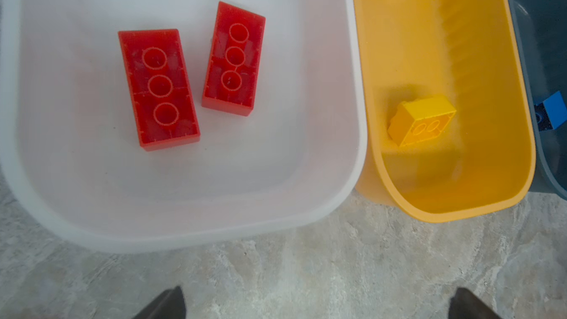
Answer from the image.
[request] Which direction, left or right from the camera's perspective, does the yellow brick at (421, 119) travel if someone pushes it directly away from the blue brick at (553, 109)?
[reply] Left
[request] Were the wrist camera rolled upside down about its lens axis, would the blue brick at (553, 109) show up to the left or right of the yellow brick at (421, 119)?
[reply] Left
